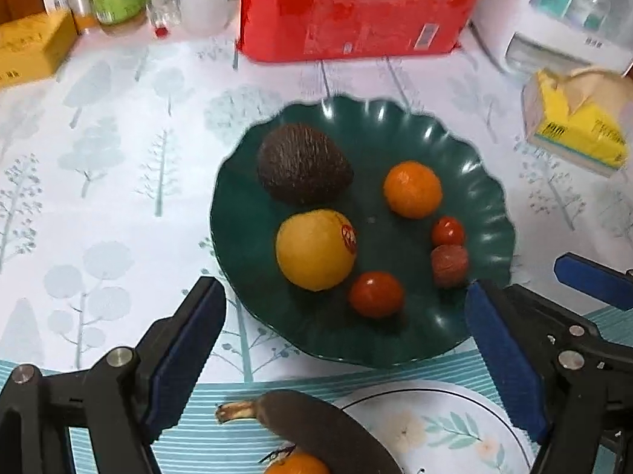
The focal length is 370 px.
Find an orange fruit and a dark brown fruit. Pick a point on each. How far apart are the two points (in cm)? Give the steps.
Orange fruit: at (412, 189), depth ≈ 27.6 cm
Dark brown fruit: at (301, 167), depth ≈ 25.3 cm
Offset across the image ≈ 8.2 cm
Depth offset = 27.6 - 25.3 = 2.3 cm
Distance = √(offset across the image² + depth offset²) = √(8.2² + 2.3²) = 8.5 cm
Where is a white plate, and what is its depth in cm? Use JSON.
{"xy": [462, 456], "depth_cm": 19.7}
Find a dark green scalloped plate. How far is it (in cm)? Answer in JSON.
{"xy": [375, 134], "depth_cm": 34.1}
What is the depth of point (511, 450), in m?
0.200
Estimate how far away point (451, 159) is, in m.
0.331
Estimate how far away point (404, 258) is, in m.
0.277
